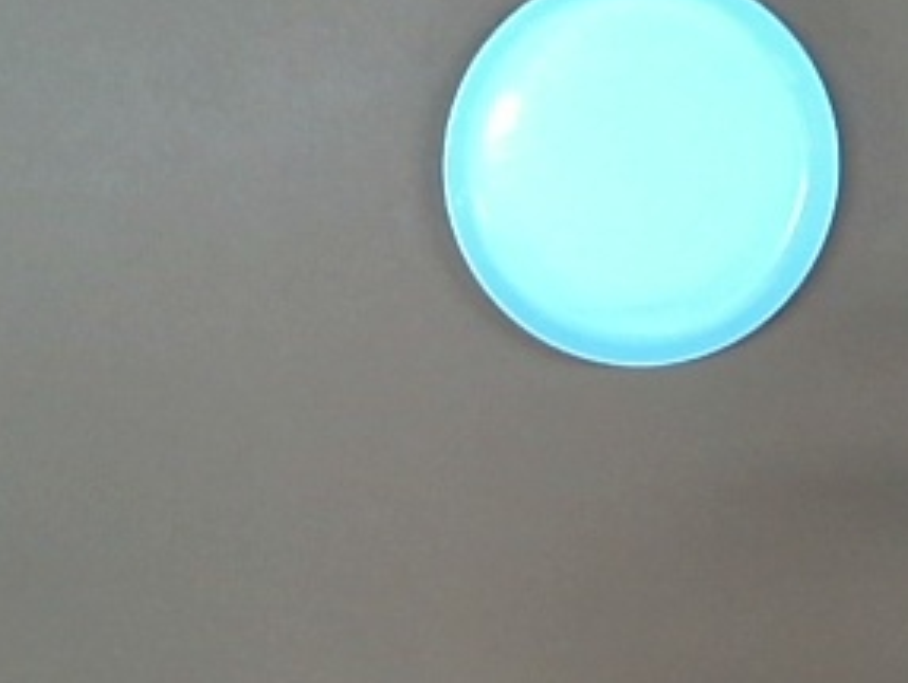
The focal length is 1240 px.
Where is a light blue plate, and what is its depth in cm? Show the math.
Pixel: (642, 128)
Edge pixels: (446, 165), (836, 165)
Apparent size = 836 - 446 = 390 px
Actual size ~ 18.4 cm
Depth = focal length * actual size / apparent size = 1240 * 18.4 / 390 = 58.5 cm
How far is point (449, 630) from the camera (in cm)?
64.0
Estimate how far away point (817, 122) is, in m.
0.576
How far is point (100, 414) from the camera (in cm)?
62.3
